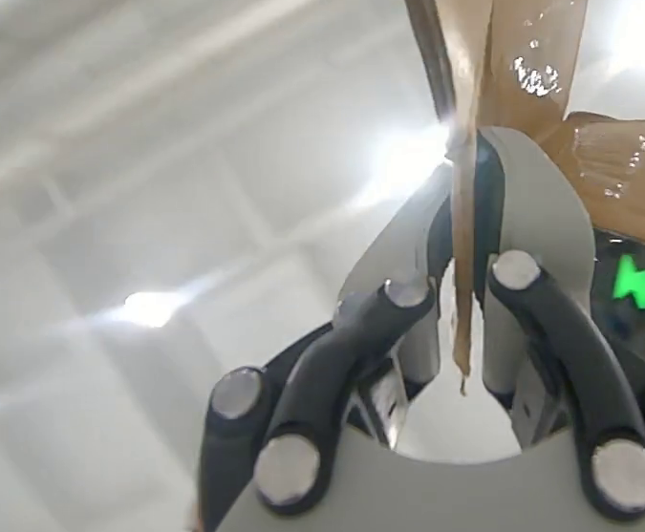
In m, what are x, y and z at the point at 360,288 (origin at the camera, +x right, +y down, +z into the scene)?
(0.008, 0.005, 0.094)

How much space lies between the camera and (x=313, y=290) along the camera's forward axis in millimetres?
4413

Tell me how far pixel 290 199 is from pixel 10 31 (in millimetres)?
2770

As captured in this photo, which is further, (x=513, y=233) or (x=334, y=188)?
(x=334, y=188)

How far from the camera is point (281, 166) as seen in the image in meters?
4.337

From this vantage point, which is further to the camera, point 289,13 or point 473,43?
point 289,13

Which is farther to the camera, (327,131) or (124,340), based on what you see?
(124,340)

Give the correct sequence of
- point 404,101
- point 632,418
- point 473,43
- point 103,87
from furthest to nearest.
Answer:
point 103,87 > point 404,101 > point 473,43 > point 632,418

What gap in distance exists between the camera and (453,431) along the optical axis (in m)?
3.524

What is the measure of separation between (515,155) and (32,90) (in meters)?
5.325

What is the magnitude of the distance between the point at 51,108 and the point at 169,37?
1.197 metres

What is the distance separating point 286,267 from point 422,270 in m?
4.360

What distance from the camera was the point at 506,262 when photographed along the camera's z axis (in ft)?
0.278

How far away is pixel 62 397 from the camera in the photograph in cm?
476.5

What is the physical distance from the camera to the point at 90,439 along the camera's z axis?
4.762 m

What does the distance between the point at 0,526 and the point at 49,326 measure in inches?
65.28

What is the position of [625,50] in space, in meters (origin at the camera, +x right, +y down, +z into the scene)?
(2.636, -1.839, 3.299)

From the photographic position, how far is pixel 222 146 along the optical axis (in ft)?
14.550

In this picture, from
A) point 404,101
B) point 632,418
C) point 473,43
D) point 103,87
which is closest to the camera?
point 632,418

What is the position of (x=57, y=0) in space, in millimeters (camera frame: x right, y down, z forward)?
(-2308, -2266, 4152)

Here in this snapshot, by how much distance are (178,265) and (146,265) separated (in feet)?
0.928

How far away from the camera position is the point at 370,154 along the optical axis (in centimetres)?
410.1

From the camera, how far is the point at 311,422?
0.072 metres
